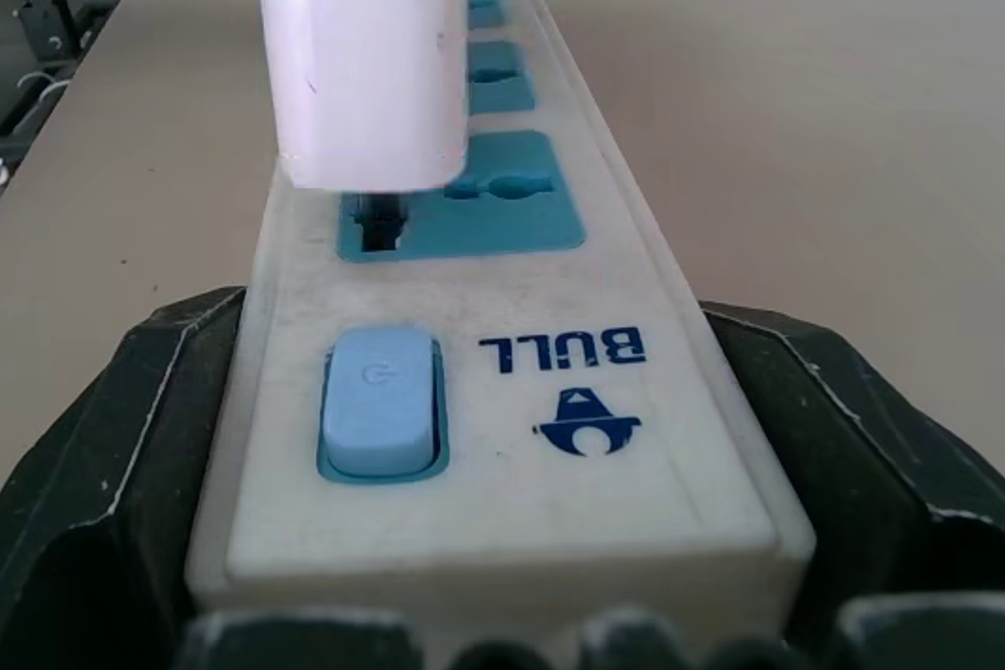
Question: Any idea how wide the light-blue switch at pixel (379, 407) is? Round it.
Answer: About 0.01m.

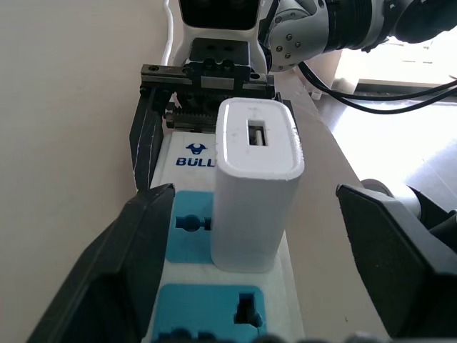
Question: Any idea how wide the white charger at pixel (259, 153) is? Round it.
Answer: About 0.02m.

